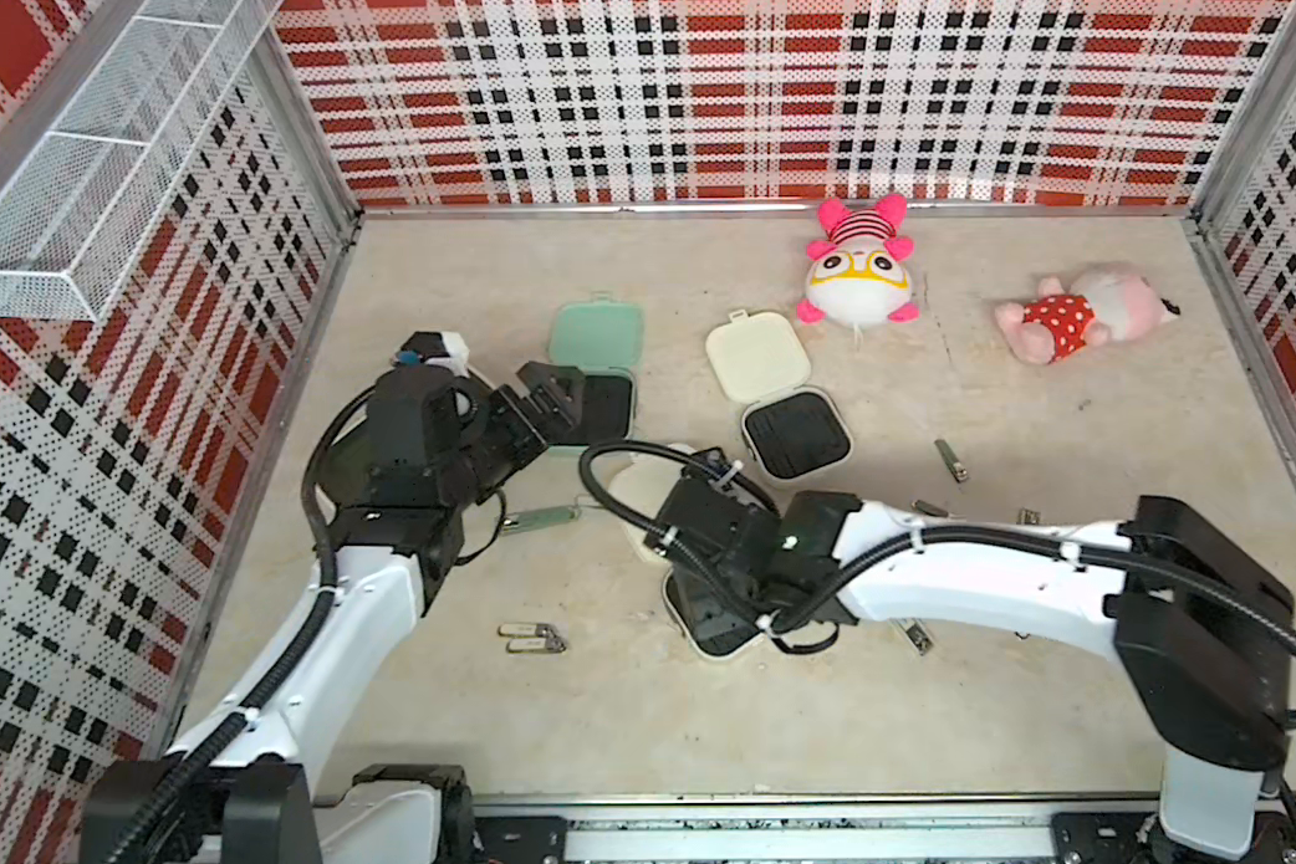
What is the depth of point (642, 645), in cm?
86.9
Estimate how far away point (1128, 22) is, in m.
1.07
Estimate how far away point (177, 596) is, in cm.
91.6
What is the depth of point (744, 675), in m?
0.85
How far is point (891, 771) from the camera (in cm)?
80.0
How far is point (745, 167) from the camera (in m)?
1.25
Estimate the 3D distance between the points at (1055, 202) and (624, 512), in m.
0.86
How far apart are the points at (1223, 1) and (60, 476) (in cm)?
125.4
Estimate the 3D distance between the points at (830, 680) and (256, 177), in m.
0.85
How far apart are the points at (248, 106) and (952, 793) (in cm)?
103.5
